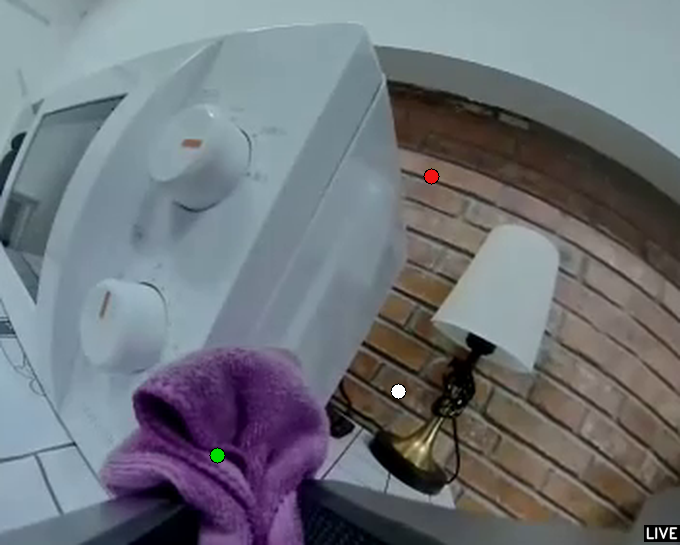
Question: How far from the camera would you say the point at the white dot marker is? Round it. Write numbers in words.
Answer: fifty-two centimetres

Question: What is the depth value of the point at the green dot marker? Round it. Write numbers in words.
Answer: seven centimetres

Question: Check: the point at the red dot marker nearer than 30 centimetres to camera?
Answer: no

